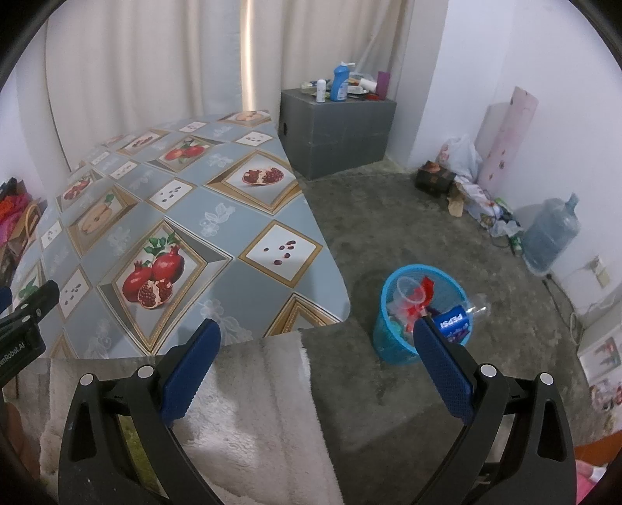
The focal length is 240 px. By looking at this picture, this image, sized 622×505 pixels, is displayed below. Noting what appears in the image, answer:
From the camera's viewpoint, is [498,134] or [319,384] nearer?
[319,384]

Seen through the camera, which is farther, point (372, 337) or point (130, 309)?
point (372, 337)

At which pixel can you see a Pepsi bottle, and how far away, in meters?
(459, 317), 0.441 meters

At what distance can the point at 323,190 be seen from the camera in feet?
3.478

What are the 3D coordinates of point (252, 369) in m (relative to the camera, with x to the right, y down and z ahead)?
(-0.075, 0.128, 0.245)

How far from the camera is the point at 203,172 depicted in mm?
329

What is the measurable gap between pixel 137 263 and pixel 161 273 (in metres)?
0.041

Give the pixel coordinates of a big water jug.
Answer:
(552, 233)

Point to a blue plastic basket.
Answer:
[383, 342]

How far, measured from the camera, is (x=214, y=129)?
43.4cm

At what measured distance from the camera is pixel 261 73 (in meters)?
0.840

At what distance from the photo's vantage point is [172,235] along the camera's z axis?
24.2 centimetres

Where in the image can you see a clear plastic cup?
(408, 291)

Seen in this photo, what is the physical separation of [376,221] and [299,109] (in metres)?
0.598

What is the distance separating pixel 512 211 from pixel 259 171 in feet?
4.994

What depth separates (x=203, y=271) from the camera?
217 mm

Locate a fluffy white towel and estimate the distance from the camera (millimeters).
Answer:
(253,408), 214 millimeters

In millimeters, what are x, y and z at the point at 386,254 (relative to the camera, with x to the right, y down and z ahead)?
(249, -11, 849)

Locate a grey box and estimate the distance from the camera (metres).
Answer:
(338, 128), 0.970 metres

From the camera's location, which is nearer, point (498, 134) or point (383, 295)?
point (383, 295)

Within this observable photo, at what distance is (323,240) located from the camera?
260mm

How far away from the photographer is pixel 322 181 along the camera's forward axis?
1104 mm

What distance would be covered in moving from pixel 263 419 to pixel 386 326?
0.332 metres
